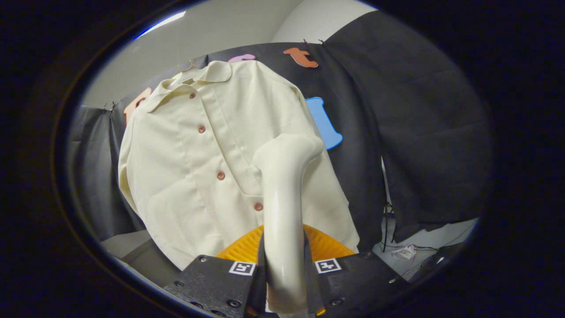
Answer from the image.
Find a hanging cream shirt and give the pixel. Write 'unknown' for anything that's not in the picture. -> (185, 168)
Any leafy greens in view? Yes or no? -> No.
